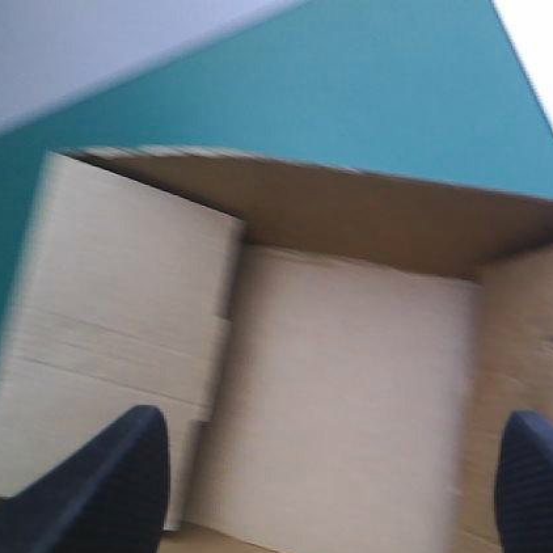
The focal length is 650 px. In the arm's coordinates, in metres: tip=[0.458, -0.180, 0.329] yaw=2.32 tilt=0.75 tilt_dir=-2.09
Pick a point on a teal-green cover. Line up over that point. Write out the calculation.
Teal-green cover: pixel (413, 88)
Spot straight below the gripper: (449, 496)
Gap right in the image ~ -0.011 m
Gap up in the image ~ 0.261 m
Image right, in the arm's axes = (cos(yaw), sin(yaw)) = (cos(2.32), sin(2.32)) = (-0.681, 0.732)
Image up, in the arm's axes = (-sin(yaw), cos(yaw)) = (-0.732, -0.681)
Move = gap right * image right + gap up * image up = -0.011 * (-0.681, 0.732) + 0.261 * (-0.732, -0.681) = (-0.184, -0.186) m
New position = tip + move = (0.458, -0.180) + (-0.184, -0.186) = (0.274, -0.366) m
Length of the move = sqrt((-0.184)**2 + (-0.186)**2) = 0.262 m
Lined up before moving (within 0.02 m)? 0.262 >= 0.02, so no
